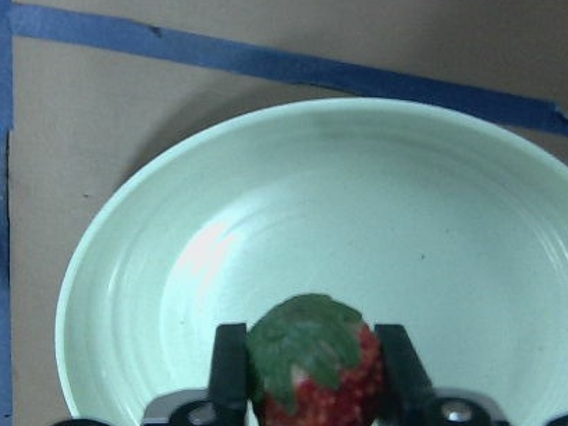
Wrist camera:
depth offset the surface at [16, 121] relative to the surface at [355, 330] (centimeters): 7.4
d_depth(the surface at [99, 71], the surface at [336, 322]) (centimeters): 6.5
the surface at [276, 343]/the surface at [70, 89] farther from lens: surface at [70, 89]
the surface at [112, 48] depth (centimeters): 20.0
